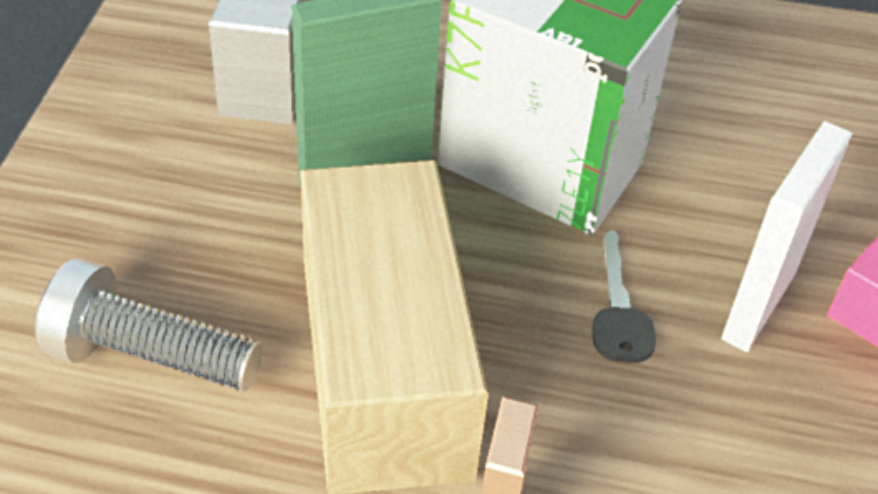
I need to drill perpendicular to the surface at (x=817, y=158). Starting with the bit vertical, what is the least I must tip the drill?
approx. 0 deg
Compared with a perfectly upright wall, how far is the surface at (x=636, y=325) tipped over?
approx. 90 deg
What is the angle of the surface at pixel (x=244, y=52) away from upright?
approx. 0 deg
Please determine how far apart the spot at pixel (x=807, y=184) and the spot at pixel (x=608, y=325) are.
approx. 0.08m
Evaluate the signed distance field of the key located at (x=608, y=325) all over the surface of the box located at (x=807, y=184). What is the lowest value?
approx. 0.02m
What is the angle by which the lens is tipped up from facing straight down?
approx. 41 deg
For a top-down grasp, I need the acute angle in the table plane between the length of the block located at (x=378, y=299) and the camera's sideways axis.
approx. 81 deg
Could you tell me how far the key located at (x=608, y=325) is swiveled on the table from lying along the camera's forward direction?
approx. 3 deg
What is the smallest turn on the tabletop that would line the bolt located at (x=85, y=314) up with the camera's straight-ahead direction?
approx. 76 deg
